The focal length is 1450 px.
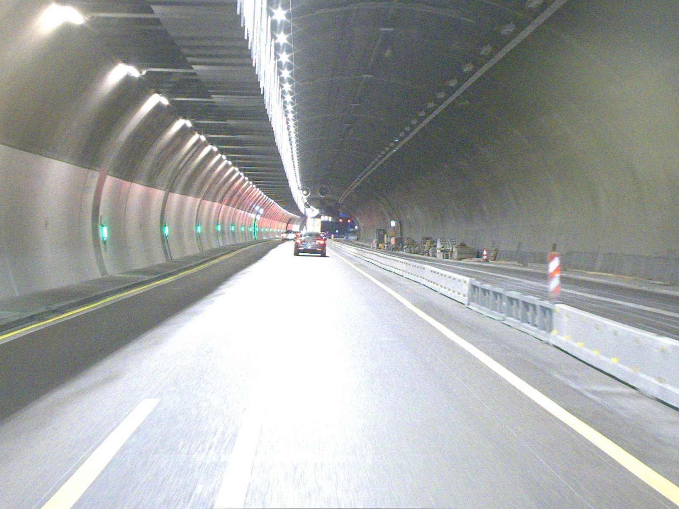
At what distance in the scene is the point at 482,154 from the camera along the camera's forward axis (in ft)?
252

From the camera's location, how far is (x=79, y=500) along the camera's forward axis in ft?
26.3

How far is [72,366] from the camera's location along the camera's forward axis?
15.7m

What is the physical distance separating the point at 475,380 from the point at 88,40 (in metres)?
15.9

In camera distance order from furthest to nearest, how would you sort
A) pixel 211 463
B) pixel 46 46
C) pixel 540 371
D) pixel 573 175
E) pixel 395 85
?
pixel 395 85
pixel 573 175
pixel 46 46
pixel 540 371
pixel 211 463

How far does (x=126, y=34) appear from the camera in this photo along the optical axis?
29424mm

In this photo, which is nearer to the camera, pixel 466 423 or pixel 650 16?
pixel 466 423

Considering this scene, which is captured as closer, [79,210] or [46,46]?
[46,46]

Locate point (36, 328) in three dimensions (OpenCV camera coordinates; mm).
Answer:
(-4384, 1068, 21005)

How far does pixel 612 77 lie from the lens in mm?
41177

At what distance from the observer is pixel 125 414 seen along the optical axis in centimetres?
1168

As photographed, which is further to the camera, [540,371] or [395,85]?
[395,85]

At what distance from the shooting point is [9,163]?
92.0ft

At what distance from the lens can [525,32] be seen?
139ft

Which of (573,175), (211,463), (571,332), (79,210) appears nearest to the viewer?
(211,463)

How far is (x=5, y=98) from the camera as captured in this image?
2569 cm

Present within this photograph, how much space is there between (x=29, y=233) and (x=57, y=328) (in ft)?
32.4

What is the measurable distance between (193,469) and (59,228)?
84.5 feet

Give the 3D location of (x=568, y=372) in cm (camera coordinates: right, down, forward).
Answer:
(245, 125, 1559)

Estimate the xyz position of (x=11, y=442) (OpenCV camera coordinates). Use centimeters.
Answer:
(-230, 131, 1019)

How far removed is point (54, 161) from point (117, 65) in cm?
259

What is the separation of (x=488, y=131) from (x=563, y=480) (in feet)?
198

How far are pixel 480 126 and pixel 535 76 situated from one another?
62.1 ft
